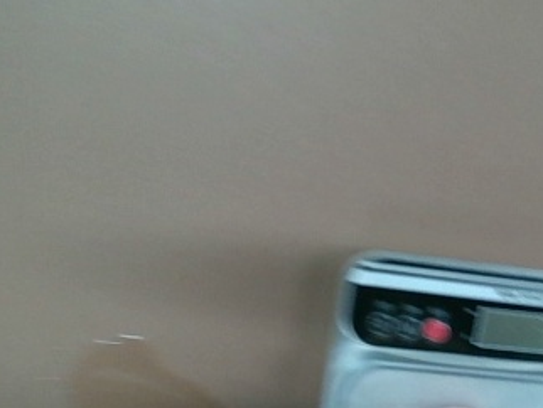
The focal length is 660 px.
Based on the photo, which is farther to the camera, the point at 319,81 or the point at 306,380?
the point at 306,380

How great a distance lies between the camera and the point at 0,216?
0.35 metres

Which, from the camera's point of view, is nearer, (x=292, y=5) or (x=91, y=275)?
(x=292, y=5)

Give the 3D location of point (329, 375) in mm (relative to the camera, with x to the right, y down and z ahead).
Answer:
(33, 97, 363)

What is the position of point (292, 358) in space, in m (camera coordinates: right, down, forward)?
(0.012, 0.087, 0.362)

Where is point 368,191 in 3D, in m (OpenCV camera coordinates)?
(0.052, -0.006, 0.347)

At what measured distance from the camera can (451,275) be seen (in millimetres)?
333

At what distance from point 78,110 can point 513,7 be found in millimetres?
222

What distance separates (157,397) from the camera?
367mm

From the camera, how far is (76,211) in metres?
0.35

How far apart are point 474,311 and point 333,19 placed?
16.5 centimetres

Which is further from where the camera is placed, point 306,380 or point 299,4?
point 306,380

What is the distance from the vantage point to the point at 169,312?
359mm

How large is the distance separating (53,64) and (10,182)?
6.2 cm

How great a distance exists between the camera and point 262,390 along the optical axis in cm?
36.6

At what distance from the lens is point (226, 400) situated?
0.37m

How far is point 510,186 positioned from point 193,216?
17.0 centimetres

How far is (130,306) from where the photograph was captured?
358 millimetres

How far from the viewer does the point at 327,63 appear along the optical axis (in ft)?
1.11

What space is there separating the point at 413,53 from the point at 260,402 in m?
0.21

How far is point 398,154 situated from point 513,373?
0.13 metres
